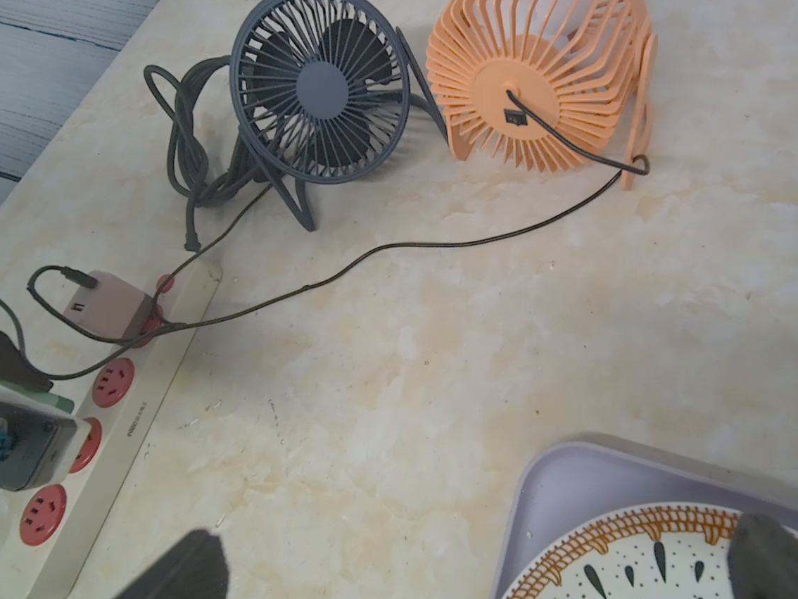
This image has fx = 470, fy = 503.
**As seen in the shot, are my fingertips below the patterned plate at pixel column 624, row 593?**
no

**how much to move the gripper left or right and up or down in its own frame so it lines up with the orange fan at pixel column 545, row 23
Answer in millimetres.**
51 to the right / 83 up

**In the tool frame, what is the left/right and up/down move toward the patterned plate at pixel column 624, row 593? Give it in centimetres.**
7.6 to the right / 13.3 down

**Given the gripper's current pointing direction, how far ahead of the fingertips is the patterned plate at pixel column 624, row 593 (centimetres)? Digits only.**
7.1

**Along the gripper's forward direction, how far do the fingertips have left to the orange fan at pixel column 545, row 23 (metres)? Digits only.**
0.252

